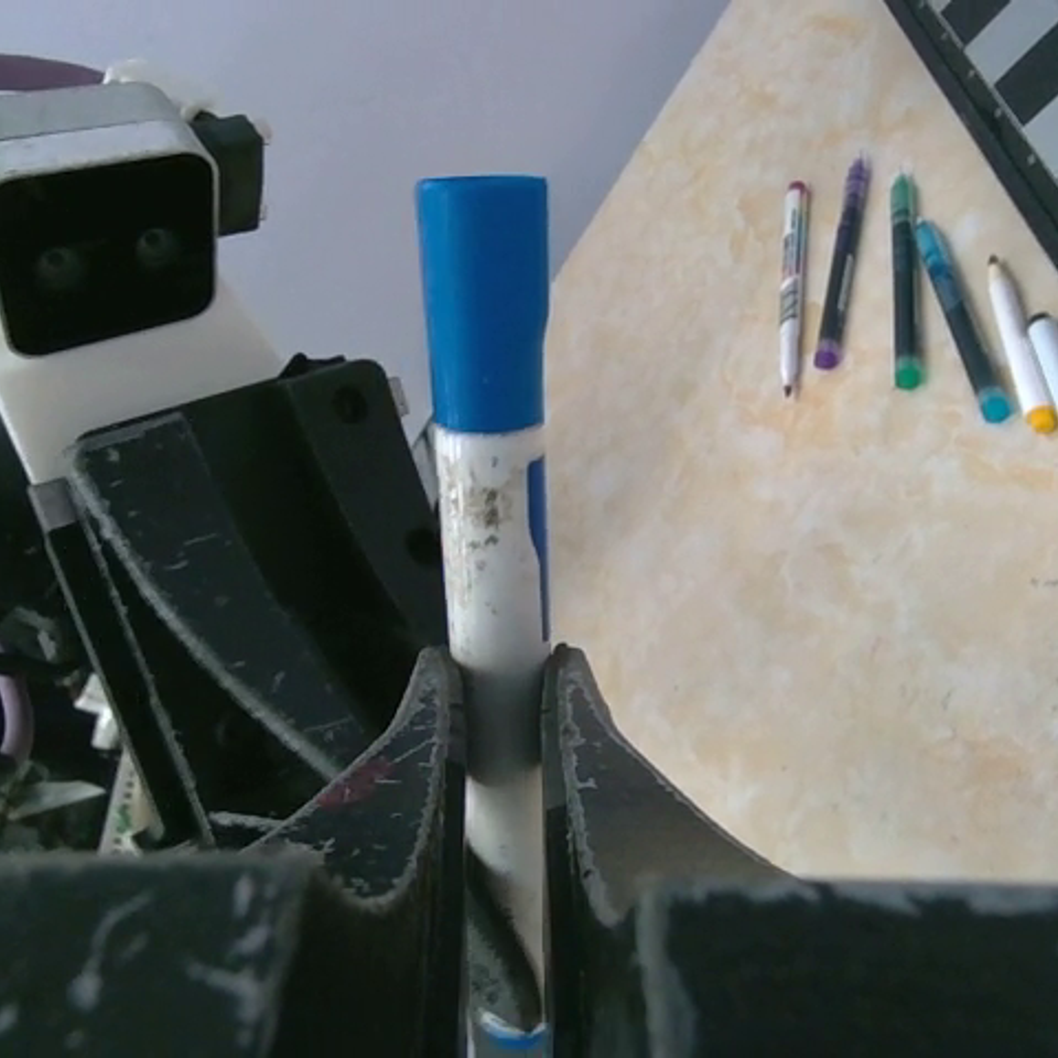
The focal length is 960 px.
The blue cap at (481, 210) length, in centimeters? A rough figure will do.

3 centimeters.

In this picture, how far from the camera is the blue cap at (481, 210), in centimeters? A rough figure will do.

12 centimeters.

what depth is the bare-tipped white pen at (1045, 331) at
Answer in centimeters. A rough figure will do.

34 centimeters.

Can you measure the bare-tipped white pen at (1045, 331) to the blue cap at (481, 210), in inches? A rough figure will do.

12 inches.

